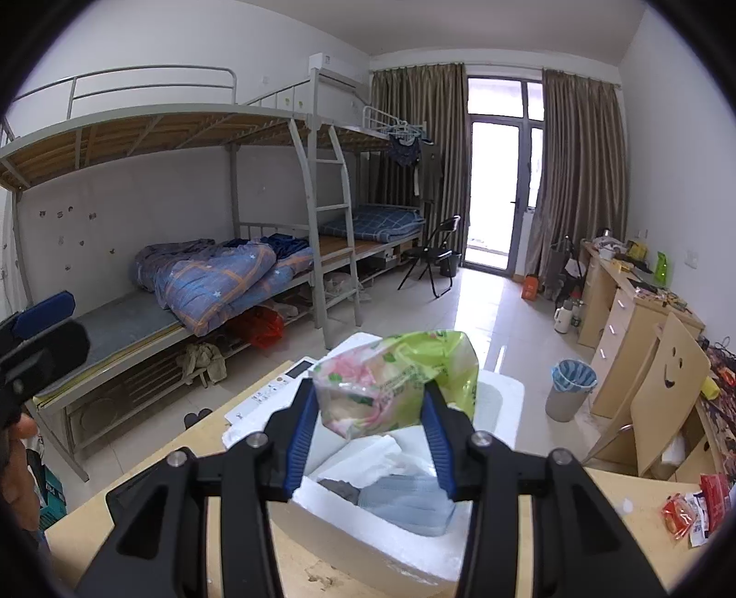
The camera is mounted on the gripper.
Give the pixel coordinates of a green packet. (395,382)
